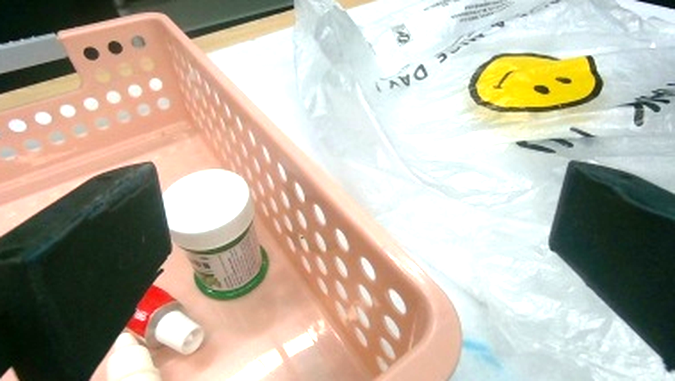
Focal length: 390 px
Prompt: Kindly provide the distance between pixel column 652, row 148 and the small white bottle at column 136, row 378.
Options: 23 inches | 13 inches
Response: 13 inches

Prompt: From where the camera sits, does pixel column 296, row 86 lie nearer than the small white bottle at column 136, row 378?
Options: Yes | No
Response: No

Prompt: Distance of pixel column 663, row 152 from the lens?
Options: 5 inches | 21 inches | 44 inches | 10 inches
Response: 10 inches

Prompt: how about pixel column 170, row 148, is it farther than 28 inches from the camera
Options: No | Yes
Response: No

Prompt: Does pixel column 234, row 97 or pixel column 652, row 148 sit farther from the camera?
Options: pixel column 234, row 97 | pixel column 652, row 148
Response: pixel column 652, row 148

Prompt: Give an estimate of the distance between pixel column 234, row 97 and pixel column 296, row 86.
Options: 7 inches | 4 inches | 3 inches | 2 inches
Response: 7 inches

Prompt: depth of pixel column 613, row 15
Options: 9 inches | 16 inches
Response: 16 inches

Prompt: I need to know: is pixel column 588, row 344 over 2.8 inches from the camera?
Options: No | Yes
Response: Yes

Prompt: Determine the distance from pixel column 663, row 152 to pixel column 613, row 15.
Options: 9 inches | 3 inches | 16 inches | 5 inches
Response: 9 inches

